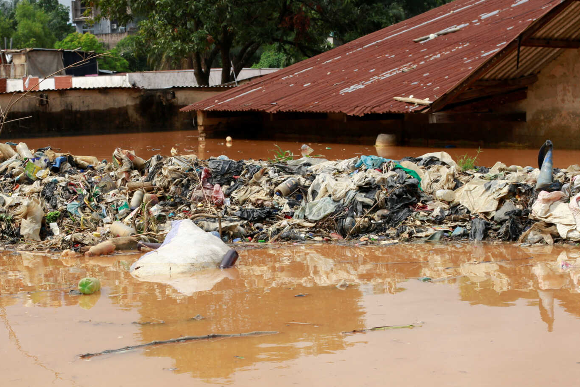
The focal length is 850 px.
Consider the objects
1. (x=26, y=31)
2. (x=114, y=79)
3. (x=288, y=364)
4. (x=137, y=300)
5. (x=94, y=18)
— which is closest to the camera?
(x=288, y=364)

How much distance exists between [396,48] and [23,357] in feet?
48.1

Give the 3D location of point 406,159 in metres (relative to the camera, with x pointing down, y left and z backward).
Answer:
(-0.34, -1.18, -8.92)

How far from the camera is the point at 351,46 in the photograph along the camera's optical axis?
19786mm

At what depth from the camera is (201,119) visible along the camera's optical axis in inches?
721

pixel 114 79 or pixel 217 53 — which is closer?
pixel 217 53

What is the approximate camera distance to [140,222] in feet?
24.7

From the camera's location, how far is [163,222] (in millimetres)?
7694

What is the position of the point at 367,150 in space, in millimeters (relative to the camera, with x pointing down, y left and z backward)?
(-745, -1337, -15123)

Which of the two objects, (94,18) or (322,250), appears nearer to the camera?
(322,250)

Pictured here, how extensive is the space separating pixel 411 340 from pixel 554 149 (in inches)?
416

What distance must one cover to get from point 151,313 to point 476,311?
1.89 meters

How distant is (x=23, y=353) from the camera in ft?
13.6

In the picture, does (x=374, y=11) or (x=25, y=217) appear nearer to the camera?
(x=25, y=217)

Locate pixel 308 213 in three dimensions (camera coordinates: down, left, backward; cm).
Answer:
(18, -16, -775)

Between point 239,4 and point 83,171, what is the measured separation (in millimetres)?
13744

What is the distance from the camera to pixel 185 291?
5571mm

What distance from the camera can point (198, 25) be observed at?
23.0 metres

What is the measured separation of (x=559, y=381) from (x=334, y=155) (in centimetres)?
1061

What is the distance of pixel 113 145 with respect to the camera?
1801 cm

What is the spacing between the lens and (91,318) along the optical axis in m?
4.87

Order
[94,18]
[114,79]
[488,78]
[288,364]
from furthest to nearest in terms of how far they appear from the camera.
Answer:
[114,79] → [94,18] → [488,78] → [288,364]

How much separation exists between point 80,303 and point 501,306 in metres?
2.56
